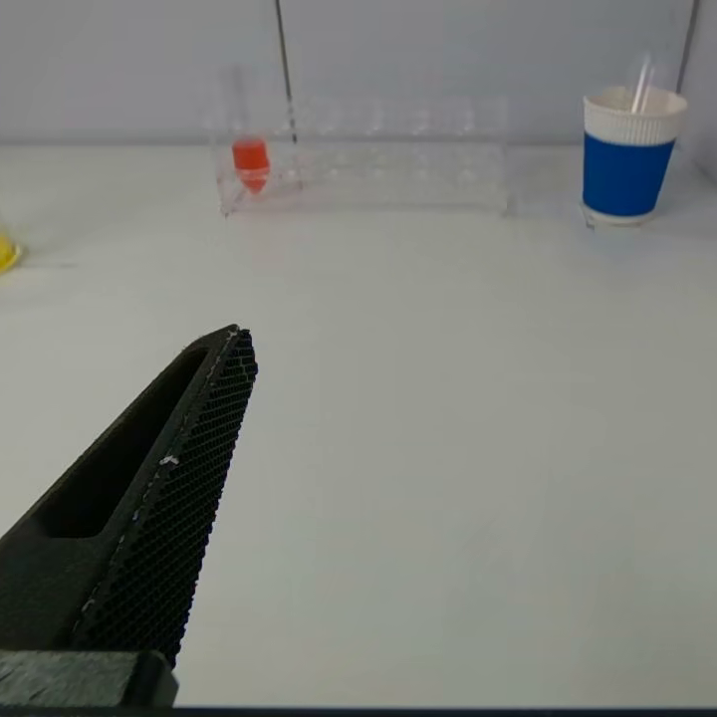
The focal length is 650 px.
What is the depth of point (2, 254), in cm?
45.7
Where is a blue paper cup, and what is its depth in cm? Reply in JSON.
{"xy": [630, 137], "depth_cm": 46.9}
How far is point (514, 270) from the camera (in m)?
0.459
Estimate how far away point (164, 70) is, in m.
0.639
